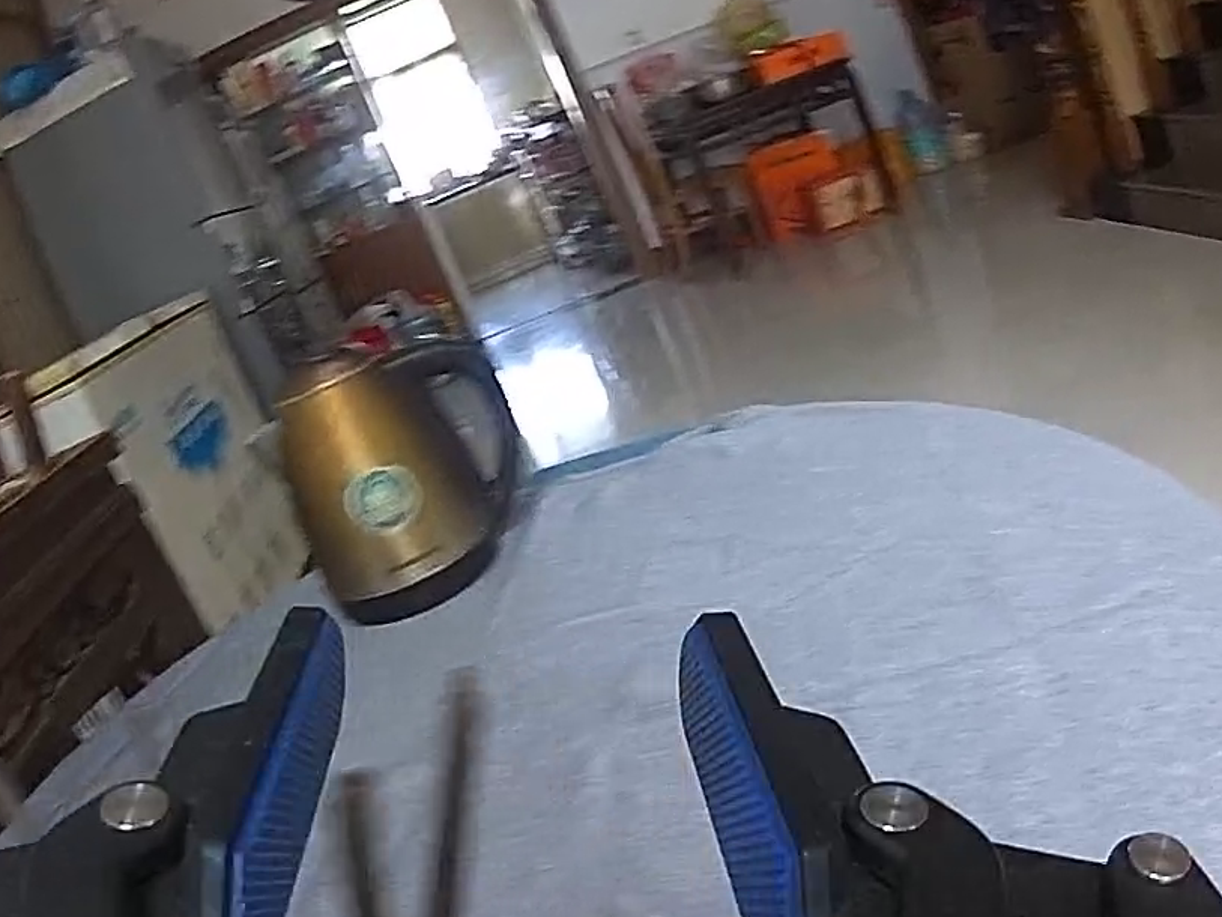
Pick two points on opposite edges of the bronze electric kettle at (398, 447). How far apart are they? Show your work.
Actual span ≈ 20.6 cm
Edge pixels: (365, 353), (452, 595)
Span in the image = √((452 − 365)² + (595 − 353)²) = 257 px
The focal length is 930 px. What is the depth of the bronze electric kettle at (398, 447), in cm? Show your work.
Depth = focal length × actual span ÷ span in the image = 930 × 20.6 ÷ 257 = 74.5 cm
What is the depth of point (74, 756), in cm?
70.0
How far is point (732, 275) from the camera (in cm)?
398.0
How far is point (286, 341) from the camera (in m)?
3.30
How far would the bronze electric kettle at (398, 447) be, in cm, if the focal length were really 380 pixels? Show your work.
Depth = focal length × actual span ÷ span in the image = 380 × 20.6 ÷ 257 = 30.5 cm
